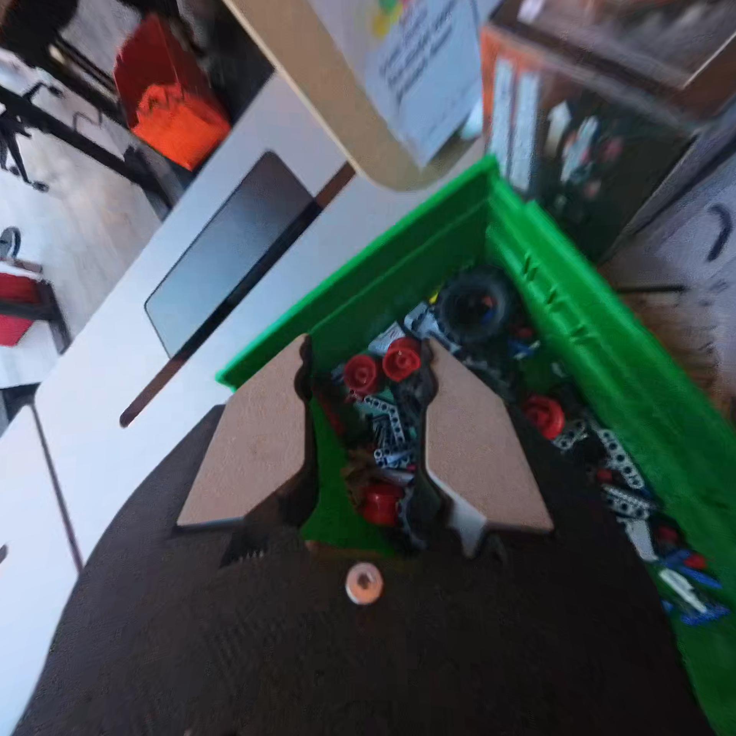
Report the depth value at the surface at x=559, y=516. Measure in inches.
roughly 2.5in

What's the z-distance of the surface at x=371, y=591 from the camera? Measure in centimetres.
roughly 5.2cm

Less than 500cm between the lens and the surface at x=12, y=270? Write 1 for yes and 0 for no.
1

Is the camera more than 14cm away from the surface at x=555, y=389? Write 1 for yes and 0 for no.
1

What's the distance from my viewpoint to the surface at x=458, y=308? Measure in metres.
roughly 0.241m

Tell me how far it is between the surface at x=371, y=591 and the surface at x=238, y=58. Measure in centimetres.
roughly 200.7cm

